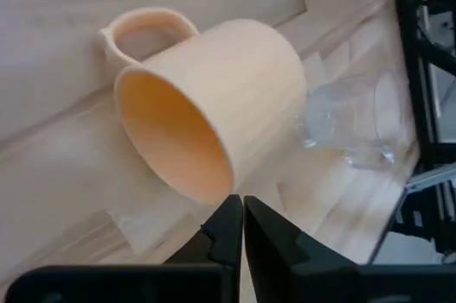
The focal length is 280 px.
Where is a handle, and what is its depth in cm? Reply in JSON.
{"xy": [146, 16], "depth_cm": 17.8}
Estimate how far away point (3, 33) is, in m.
0.136
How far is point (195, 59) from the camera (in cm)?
12.5
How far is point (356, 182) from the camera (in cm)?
38.8
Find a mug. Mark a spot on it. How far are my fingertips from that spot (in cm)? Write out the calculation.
Where the fingertips would meet: pixel (242, 207), depth ≈ 11.0 cm
Mug: pixel (209, 98), depth ≈ 11.6 cm
Forward = object depth − fingertip depth = 11.6 − 11.0 = 0.6 cm
Right of the fingertips ≈ -1.3 cm
Down from the fingertips ≈ -4.4 cm
Total distance = √(forward² + right² + down²) = √(0.6² + (-1.3)² + (-4.4)²) = 4.6 cm
